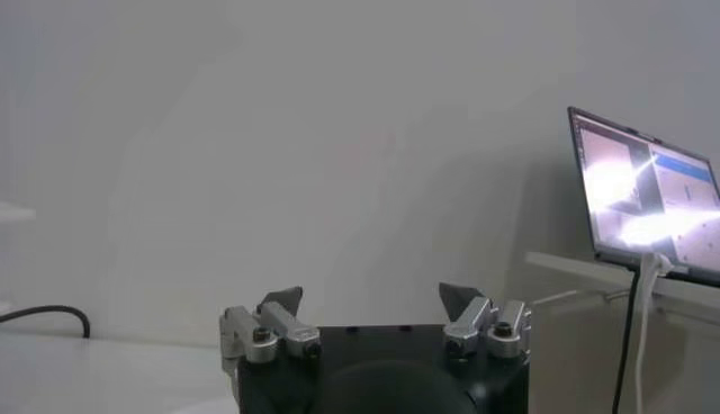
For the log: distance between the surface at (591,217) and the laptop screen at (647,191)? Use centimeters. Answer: 17.6
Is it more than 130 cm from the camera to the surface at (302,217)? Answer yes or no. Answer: no
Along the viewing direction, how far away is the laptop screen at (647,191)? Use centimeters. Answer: 63.3
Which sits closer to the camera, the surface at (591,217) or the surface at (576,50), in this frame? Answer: surface at (591,217)
